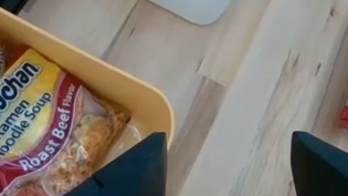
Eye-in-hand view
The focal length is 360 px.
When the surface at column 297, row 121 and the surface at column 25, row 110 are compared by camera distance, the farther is the surface at column 297, row 121.
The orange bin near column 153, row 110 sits 12.0 in from the camera.
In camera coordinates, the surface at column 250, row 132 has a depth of 14.4 in.
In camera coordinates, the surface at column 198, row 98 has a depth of 14.6 in.
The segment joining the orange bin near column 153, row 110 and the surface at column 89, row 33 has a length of 4.9 in.
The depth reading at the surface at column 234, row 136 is 14.3 in.
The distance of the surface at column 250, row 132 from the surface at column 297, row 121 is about 2.2 in.
